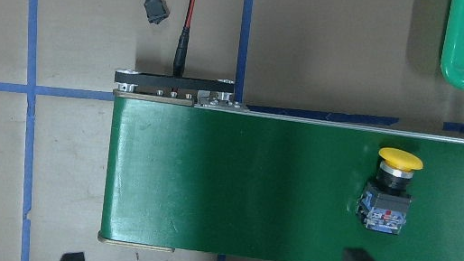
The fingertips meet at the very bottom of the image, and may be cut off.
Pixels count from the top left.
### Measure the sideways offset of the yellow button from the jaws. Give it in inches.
right: 7.6 in

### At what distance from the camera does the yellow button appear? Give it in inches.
approx. 15.5 in

